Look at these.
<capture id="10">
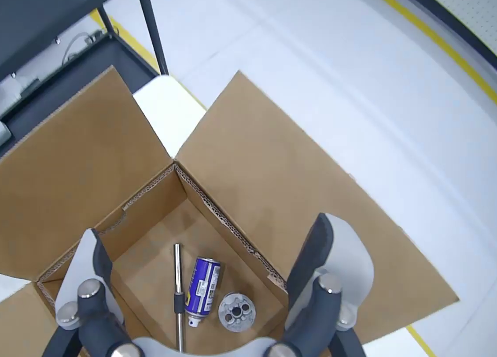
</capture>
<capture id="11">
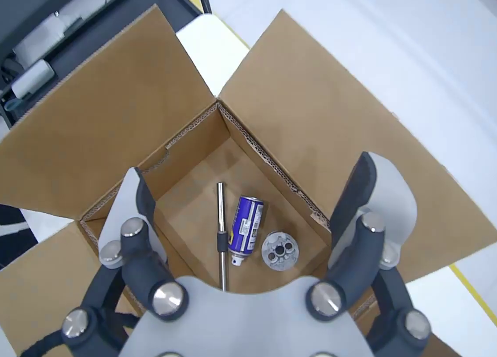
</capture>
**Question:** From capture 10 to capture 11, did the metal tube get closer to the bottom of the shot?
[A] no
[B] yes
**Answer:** [A]

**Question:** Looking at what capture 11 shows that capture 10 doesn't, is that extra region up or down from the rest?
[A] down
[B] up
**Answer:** [A]

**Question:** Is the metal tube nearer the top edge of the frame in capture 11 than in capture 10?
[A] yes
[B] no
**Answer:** [A]

